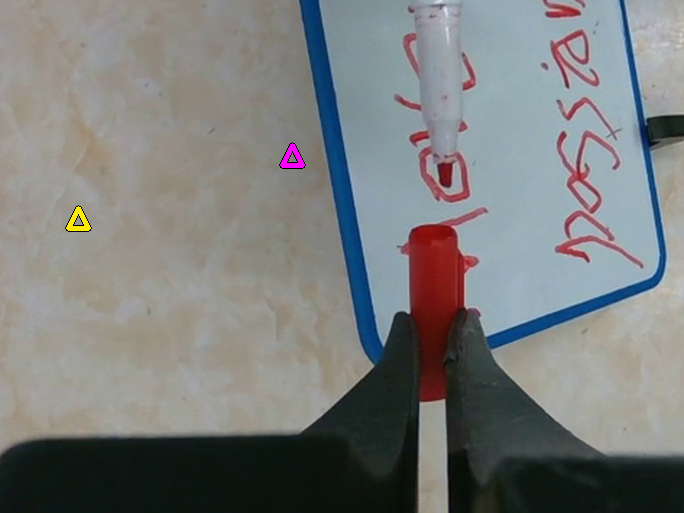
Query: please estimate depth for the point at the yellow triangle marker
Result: About 0.462 metres
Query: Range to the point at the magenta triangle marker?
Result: About 0.418 metres
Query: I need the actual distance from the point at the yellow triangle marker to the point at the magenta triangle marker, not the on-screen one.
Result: About 0.160 metres
